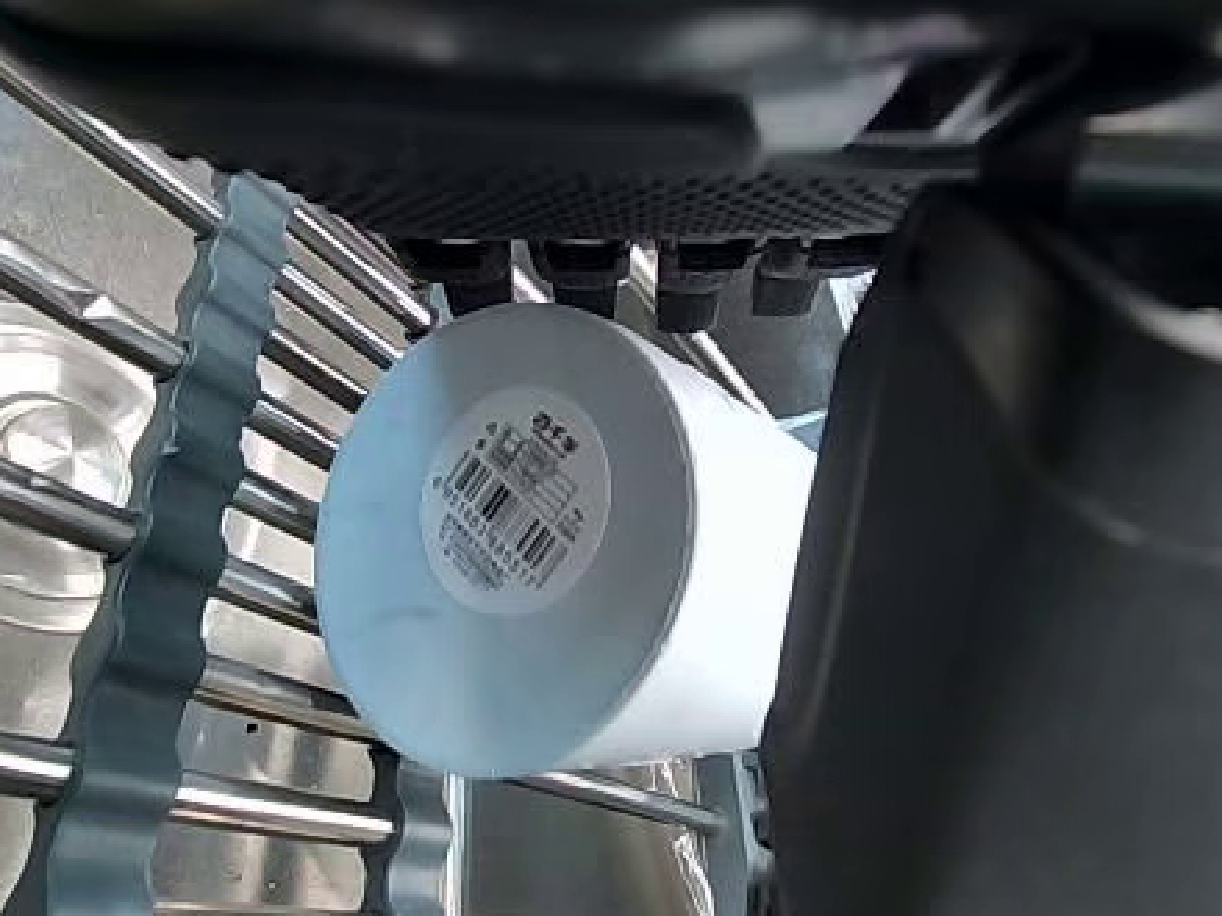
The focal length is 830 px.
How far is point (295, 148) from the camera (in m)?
0.063
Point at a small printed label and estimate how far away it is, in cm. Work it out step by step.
Position in the image: (515, 495)
Opposite edges: (479, 610), (552, 391)
Apparent span = √((552 − 479)² + (610 − 391)²) = 231 px
Actual span ≈ 3.0 cm
Depth = focal length × actual span ÷ apparent span = 830 × 3.0 ÷ 231 = 10.8 cm
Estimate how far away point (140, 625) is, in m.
0.118
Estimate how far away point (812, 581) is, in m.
0.065
